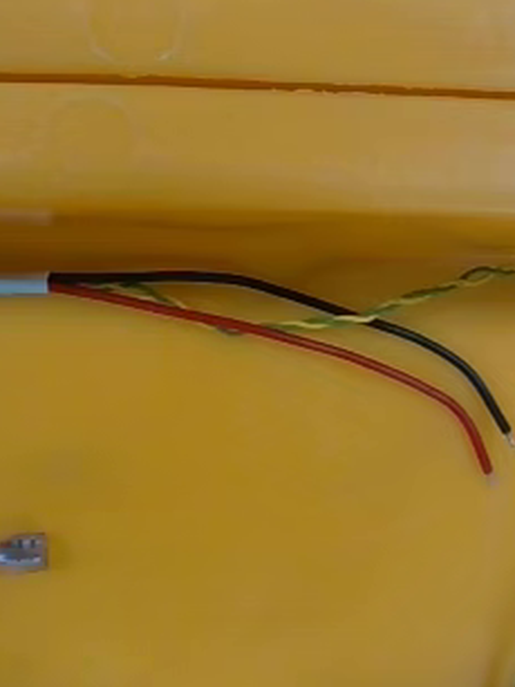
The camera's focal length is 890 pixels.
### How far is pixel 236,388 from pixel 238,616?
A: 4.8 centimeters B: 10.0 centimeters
A

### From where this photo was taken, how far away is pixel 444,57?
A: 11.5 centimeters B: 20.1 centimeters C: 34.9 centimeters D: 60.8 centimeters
A

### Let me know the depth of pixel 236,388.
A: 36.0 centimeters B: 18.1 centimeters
B

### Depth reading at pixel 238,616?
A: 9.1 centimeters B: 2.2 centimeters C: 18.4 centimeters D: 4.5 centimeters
C

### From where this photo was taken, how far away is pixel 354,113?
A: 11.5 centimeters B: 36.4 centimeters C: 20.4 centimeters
A

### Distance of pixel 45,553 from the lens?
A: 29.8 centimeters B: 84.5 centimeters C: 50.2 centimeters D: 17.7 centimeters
D

